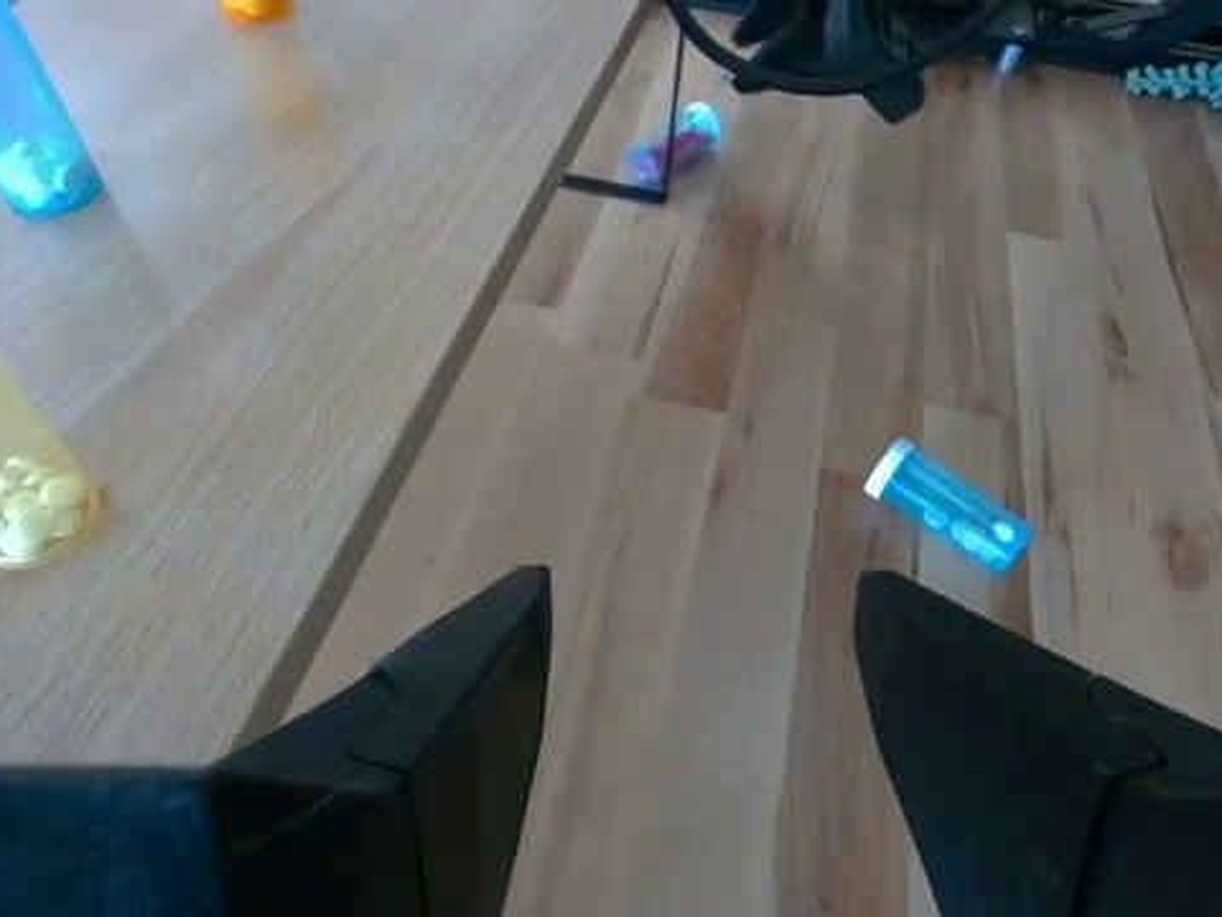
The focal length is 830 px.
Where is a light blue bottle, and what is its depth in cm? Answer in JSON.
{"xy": [912, 485], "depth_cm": 33.2}
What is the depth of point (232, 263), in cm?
20.2
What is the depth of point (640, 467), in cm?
35.3
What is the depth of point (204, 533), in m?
0.157
